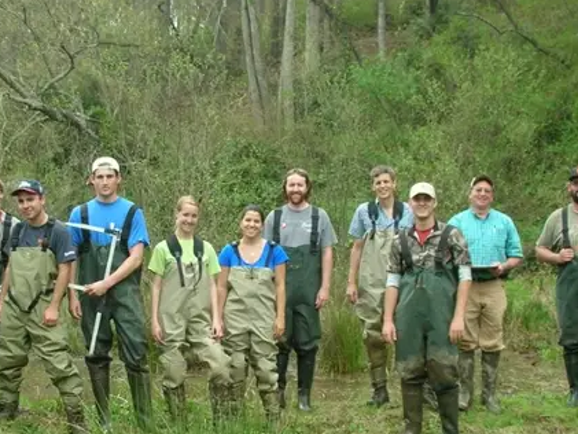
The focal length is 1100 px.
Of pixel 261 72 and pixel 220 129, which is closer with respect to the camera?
pixel 220 129

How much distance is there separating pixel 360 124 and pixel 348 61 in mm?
8144

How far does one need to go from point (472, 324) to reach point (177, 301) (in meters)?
2.29

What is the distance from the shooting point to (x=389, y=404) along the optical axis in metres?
8.55

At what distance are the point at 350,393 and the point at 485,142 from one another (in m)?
10.0

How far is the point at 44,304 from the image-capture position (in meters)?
7.18

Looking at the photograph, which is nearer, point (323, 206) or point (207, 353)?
point (207, 353)

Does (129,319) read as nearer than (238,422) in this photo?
No

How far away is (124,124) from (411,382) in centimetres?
1007

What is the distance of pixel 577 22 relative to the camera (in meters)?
21.6

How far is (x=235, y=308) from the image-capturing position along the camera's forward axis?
757cm

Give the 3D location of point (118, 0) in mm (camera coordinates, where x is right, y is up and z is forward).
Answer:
(-2842, 3613, 18244)

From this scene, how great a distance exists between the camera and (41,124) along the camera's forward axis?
15596mm

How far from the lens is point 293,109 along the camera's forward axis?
21630 mm

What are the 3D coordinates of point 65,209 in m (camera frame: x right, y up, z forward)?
(-2.75, 0.09, 13.36)

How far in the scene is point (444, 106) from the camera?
19.2m

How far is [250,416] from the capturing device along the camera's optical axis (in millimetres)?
4334

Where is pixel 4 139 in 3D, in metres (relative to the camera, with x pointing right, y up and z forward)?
(-3.86, 1.06, 14.74)

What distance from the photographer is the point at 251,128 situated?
20550 millimetres

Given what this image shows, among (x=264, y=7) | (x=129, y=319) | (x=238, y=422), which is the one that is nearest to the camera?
(x=238, y=422)

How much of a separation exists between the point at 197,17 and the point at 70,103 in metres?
7.63

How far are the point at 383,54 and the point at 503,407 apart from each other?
62.1 ft

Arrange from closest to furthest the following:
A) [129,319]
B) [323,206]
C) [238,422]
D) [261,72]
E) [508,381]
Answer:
[238,422]
[129,319]
[508,381]
[323,206]
[261,72]
